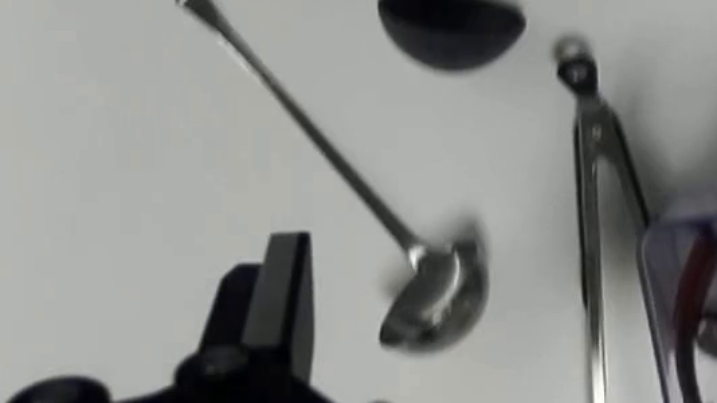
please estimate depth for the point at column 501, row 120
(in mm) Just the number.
599
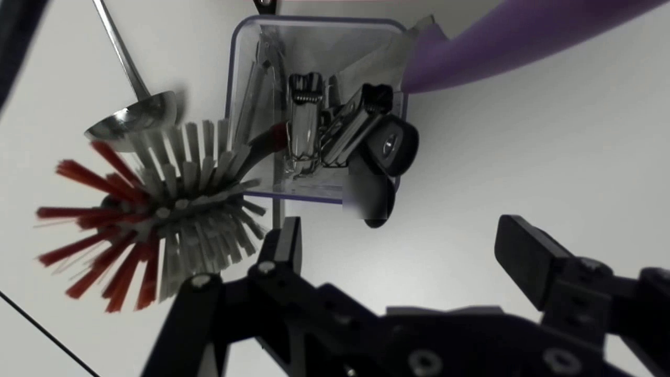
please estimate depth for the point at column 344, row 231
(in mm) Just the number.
374
